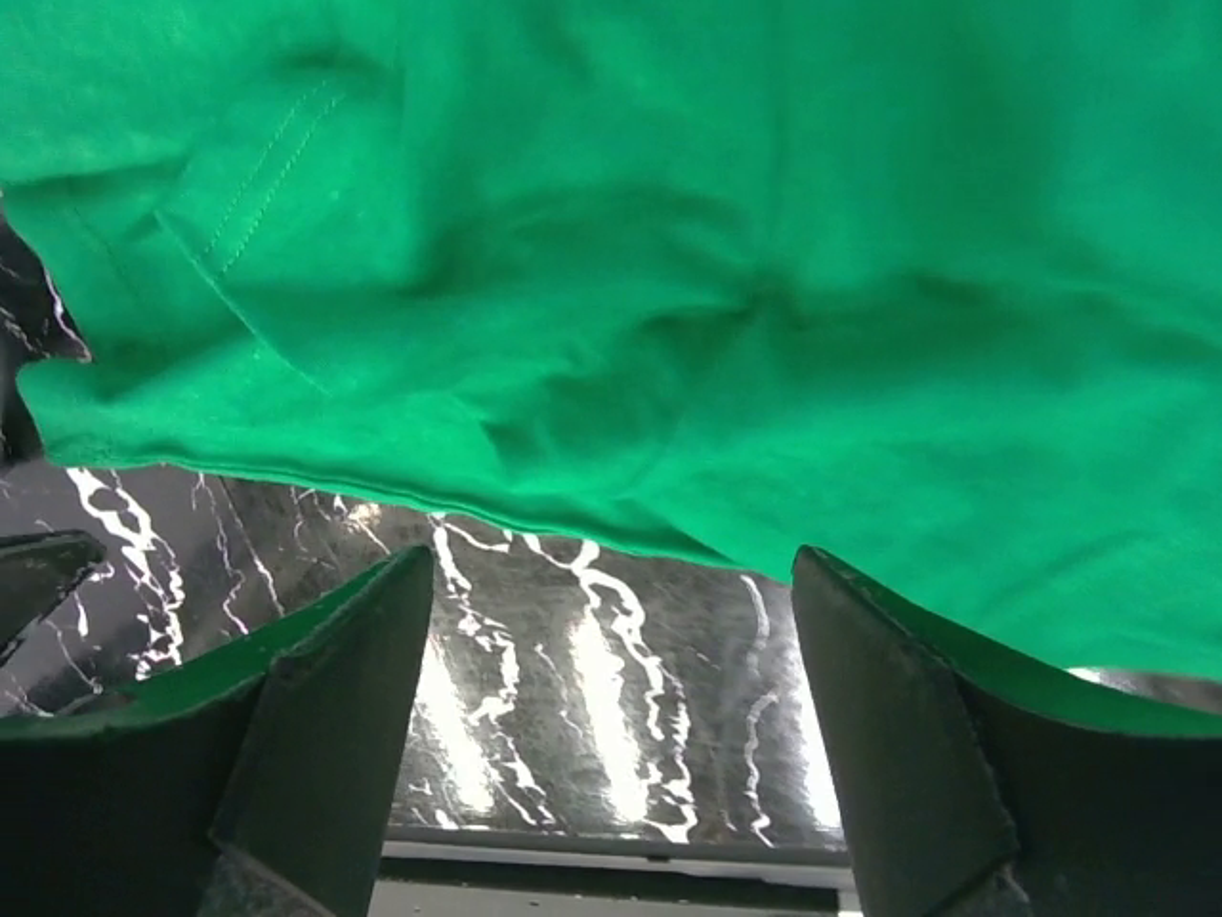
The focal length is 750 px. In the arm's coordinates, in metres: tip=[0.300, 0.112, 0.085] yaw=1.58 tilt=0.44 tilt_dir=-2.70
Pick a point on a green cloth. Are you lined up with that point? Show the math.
Green cloth: at (715, 281)
Where the gripper would land: (646, 461)
Error right in the image ≈ 0.014 m
Error up in the image ≈ 0.042 m
Image right, in the arm's axes = (cos(yaw), sin(yaw)) = (cos(1.58), sin(1.58)) = (-0.009, 1.000)
Image up, in the arm's axes = (-sin(yaw), cos(yaw)) = (-1.000, -0.009)
Move = error right × image right + error up × image up = 0.014 × (-0.009, 1.000) + 0.042 × (-1.000, -0.009) = (-0.042, 0.014) m
Target = tip + move = (0.300, 0.112) + (-0.042, 0.014) = (0.258, 0.126) m
Distance to move = √((-0.042)² + 0.014²) = 0.044 m
Lined up (within 0.02 m)? 0.044 ≥ 0.02, so no
